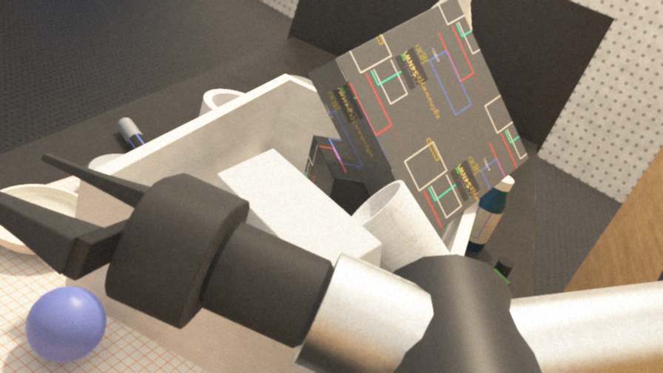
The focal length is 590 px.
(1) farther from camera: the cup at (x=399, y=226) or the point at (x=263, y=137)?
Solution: It would be the point at (x=263, y=137).
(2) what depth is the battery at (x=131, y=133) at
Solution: I'd estimate 29.0 inches.
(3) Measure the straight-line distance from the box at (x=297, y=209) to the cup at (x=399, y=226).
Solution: Best guess: 3.5 inches.
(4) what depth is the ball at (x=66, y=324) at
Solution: The depth is 16.6 inches.
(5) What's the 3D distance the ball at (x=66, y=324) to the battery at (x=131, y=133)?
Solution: About 14.2 inches.
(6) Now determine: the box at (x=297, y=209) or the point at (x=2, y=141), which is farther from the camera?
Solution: The point at (x=2, y=141) lies farther out.
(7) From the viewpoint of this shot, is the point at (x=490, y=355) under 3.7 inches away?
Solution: No
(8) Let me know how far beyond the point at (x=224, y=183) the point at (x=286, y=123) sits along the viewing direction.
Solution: Estimated 11.3 inches.
